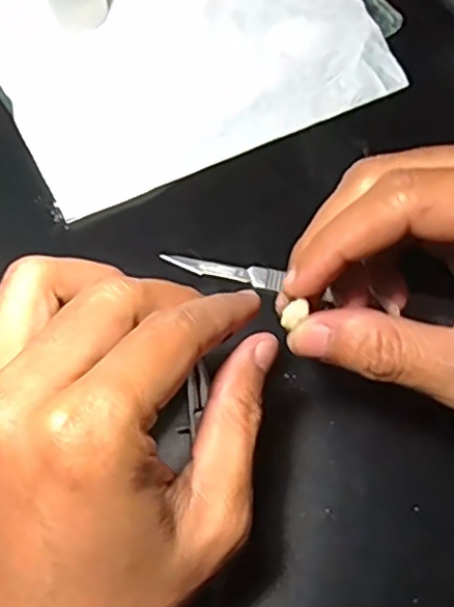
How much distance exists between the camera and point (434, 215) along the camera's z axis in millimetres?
191

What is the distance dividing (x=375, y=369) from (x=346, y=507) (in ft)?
0.241

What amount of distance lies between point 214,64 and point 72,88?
7.3 centimetres

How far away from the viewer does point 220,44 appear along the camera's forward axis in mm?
341

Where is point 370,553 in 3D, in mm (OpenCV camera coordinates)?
(55, 96, 245)

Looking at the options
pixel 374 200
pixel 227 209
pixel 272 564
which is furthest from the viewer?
pixel 227 209

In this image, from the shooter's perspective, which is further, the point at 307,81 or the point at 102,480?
the point at 307,81

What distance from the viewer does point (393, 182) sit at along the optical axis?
195mm

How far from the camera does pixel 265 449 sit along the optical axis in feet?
0.848

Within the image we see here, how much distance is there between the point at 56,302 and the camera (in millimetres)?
197

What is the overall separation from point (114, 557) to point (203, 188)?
196 mm

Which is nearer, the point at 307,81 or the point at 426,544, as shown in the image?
the point at 426,544

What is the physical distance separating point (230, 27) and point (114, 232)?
0.130m

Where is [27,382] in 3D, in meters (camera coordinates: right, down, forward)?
(-0.052, 0.021, 0.166)

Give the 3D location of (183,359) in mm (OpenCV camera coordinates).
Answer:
(-12, 16, 180)

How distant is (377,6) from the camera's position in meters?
0.357

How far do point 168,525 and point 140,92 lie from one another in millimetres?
232

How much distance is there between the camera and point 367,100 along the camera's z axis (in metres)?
0.340

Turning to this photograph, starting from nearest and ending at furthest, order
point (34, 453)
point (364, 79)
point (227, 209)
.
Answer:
point (34, 453)
point (227, 209)
point (364, 79)

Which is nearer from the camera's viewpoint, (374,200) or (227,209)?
(374,200)

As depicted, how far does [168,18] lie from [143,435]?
26.2 centimetres

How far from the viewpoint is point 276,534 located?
0.247 m

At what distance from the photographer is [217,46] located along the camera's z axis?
0.341 metres
